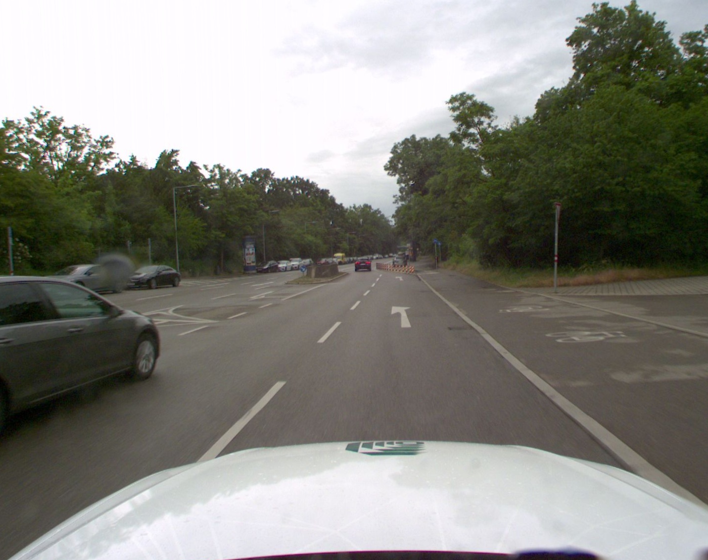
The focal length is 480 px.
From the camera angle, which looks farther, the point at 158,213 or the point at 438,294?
the point at 158,213

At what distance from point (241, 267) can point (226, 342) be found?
170ft

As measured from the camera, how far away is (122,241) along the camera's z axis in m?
41.1

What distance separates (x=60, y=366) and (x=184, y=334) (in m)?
5.88

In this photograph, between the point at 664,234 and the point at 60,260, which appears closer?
the point at 664,234

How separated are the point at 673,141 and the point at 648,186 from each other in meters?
3.79

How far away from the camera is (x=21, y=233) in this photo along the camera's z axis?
26.2 meters

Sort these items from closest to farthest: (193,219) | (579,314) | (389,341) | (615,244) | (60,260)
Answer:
1. (389,341)
2. (579,314)
3. (615,244)
4. (60,260)
5. (193,219)

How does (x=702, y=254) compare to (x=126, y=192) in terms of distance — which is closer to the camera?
(x=702, y=254)

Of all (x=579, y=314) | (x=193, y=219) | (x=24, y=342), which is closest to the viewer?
(x=24, y=342)

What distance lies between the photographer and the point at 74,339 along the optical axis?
5.22 m

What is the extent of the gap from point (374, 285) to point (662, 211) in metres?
14.9

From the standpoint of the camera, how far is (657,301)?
1263 centimetres

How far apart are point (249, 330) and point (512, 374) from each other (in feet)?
21.8

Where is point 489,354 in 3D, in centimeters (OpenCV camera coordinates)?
(217, 116, 755)

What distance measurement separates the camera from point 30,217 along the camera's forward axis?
3179cm

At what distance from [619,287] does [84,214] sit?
116 ft

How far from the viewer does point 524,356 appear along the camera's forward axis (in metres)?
7.15

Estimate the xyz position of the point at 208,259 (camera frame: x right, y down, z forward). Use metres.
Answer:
(-15.18, -2.23, 51.36)

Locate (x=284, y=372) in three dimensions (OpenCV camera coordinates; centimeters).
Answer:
(-94, 125, 675)

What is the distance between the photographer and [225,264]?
196 feet

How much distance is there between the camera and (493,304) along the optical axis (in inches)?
578

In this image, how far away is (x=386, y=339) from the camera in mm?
9304
